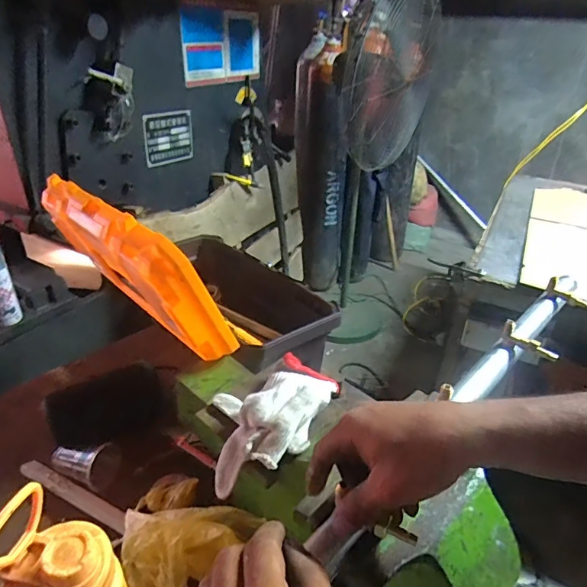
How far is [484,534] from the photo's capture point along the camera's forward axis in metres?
0.39

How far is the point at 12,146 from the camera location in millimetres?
996

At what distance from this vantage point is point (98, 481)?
2.028 feet

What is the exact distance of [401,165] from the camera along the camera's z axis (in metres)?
2.66

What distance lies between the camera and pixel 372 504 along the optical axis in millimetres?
308

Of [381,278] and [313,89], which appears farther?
[381,278]

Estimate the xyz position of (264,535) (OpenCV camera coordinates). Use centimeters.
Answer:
(-1.8, 15.3, 28.6)

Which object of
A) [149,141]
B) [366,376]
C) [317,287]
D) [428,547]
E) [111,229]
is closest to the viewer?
[428,547]

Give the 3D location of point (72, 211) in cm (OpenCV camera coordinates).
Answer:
(-31.9, -11.8, 65.3)

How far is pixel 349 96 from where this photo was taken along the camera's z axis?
154.8 cm

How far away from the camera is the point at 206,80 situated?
1.40m

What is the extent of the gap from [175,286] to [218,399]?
14.3 centimetres

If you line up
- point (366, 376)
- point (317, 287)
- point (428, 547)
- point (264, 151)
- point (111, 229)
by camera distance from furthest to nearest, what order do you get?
1. point (317, 287)
2. point (366, 376)
3. point (264, 151)
4. point (111, 229)
5. point (428, 547)

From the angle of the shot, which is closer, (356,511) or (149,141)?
(356,511)

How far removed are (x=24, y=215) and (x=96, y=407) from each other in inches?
24.63

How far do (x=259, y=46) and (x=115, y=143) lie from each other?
0.67m

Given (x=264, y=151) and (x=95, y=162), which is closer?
(x=95, y=162)

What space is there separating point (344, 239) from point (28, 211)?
1.65 meters

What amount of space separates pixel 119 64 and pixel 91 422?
826mm

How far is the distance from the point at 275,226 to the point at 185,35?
2.536 ft

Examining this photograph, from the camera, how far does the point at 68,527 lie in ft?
1.10

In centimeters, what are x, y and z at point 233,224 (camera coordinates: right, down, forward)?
(-23.0, -26.6, 172.2)

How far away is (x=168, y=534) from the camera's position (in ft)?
1.71
